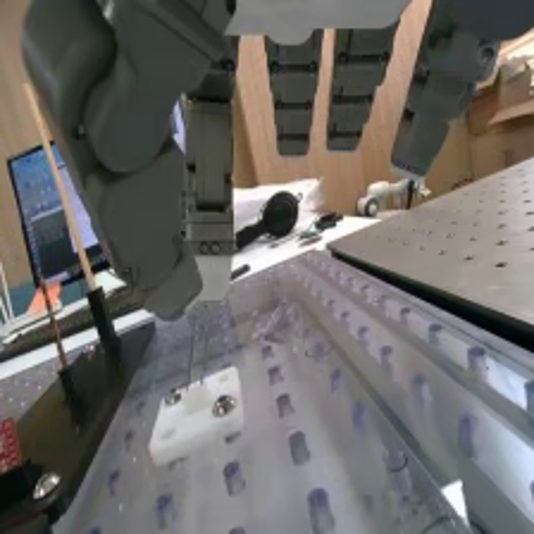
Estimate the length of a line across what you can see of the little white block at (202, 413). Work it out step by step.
True size ≈ 4.1 cm
Edge pixels: (150, 434), (241, 398)
Size in the image = sqrt((241 - 150)^2 + (434 - 398)^2) = 98 px
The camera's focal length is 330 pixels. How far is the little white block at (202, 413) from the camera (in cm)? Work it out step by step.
Distance = focal length * true size / size in the image = 330 * 4.1 / 98 = 13.8 cm
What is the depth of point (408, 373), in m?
0.131
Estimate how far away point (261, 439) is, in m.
0.125
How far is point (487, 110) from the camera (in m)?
3.007
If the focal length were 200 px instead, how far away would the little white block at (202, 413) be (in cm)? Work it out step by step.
Distance = focal length * true size / size in the image = 200 * 4.1 / 98 = 8.4 cm
